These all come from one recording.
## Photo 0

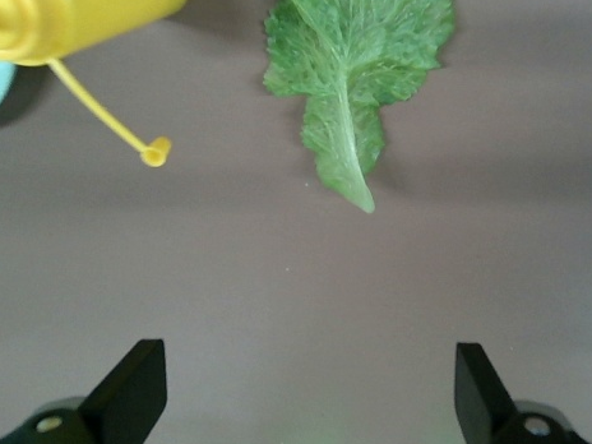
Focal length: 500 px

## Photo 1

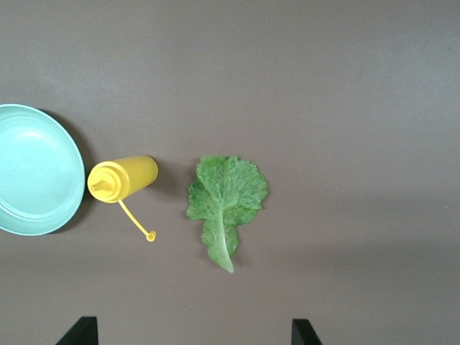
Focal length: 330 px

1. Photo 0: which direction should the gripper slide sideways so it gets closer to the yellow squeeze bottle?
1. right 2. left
2
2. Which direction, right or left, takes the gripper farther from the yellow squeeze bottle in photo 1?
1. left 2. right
2
